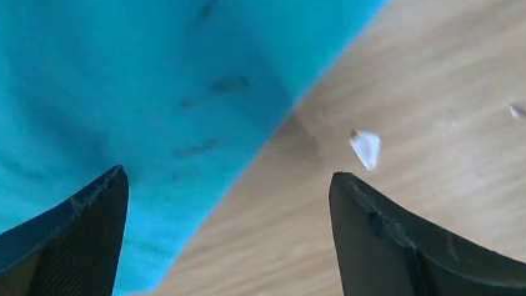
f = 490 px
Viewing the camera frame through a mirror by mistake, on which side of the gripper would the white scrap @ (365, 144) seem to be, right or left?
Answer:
left
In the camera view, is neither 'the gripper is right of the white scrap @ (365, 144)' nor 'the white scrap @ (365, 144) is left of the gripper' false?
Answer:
no
